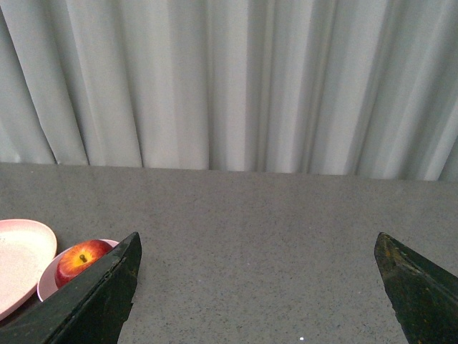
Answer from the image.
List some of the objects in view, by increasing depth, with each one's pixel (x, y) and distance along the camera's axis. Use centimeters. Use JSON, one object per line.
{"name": "red apple", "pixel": [82, 255], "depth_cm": 37.9}
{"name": "pink plate", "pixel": [46, 287], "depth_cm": 39.0}
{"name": "pink plate", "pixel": [27, 246], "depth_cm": 49.8}
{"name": "gray curtain", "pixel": [364, 88], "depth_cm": 62.4}

